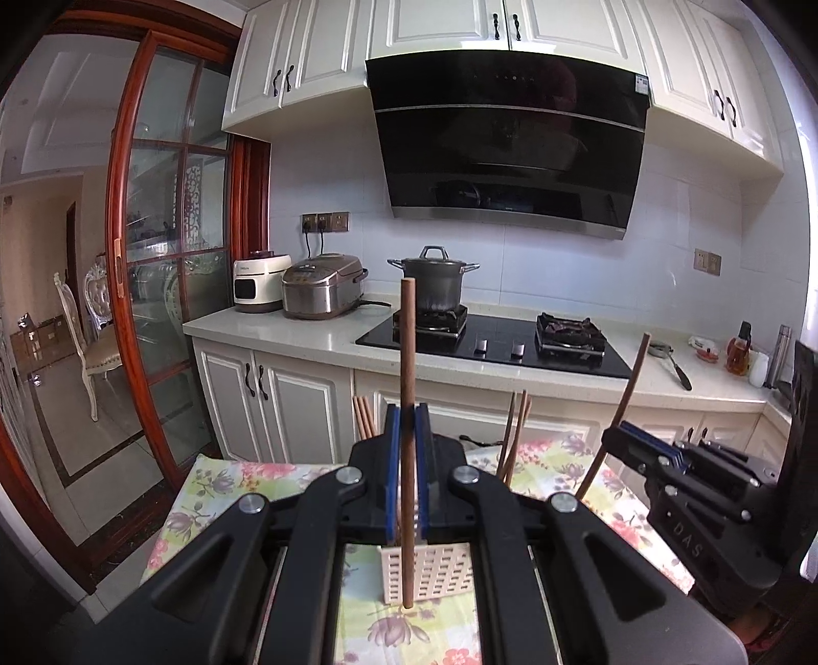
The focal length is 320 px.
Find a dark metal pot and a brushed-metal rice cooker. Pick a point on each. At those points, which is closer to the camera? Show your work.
Dark metal pot: at (438, 278), depth ≈ 92.3 cm
Brushed-metal rice cooker: at (322, 287), depth ≈ 105.2 cm
Comparison: 92.3 < 105.2
Answer: dark metal pot
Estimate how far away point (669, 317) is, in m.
1.015
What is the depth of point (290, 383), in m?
0.941
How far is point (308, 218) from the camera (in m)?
1.374
